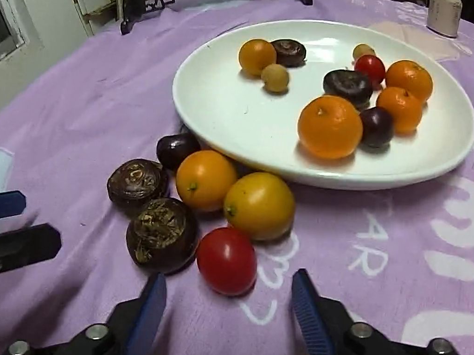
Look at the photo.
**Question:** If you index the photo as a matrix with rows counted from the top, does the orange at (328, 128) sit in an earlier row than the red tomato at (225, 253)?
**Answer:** yes

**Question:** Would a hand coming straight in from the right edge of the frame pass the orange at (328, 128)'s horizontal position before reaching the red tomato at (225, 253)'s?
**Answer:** yes

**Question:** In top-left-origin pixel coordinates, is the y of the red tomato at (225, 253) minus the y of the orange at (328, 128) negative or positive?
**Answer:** positive

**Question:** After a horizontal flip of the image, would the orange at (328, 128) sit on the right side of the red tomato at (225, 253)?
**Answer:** no

